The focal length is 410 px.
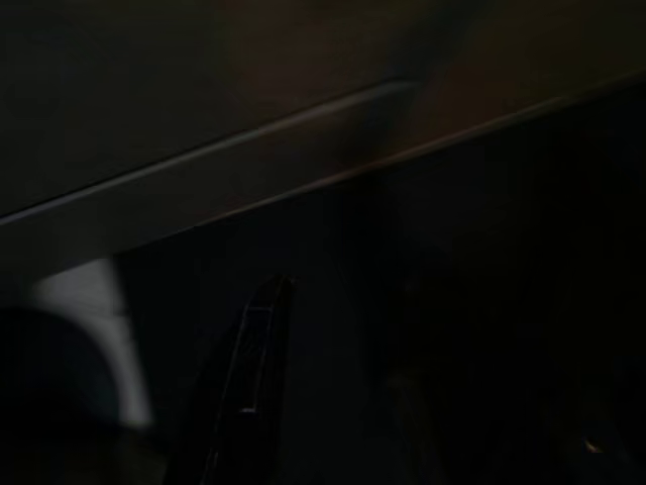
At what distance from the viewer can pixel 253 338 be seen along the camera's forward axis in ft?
0.28

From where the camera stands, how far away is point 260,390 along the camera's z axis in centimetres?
7.6

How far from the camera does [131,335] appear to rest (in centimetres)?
67.3

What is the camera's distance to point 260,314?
93 mm

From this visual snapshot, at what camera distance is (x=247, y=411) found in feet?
0.24

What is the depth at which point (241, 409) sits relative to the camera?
0.07 meters

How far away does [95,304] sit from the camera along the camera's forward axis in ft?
2.23
